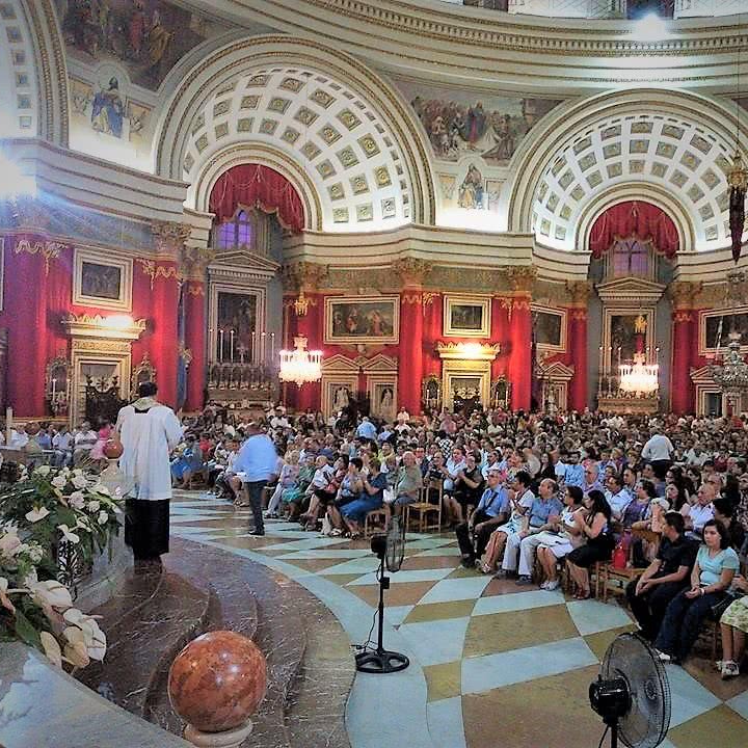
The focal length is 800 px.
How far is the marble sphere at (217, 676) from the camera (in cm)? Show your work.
Edges: (217, 630), (217, 732)
Actual span ≈ 26.1 cm
Span in pixels = 732 - 630 = 102 px
Distance = focal length × actual span / span in pixels = 800 × 26.1 / 102 = 204.7 cm
